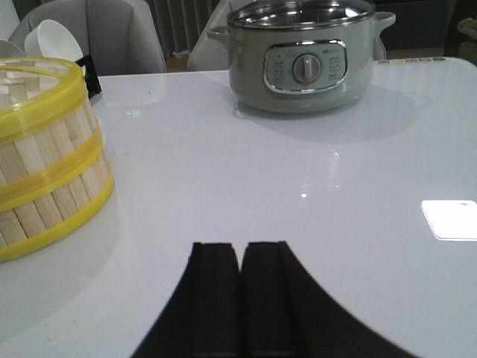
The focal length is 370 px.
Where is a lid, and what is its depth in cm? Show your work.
Location: (269, 14)
Opposite edges: (228, 14), (373, 14)
Apparent span = 373 - 228 = 145 px
Real span: about 22.9 cm
Distance = focal length * real span / apparent span = 370 * 22.9 / 145 = 58.4 cm
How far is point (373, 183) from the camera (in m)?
0.424
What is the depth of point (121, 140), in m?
0.582
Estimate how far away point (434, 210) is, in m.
0.376
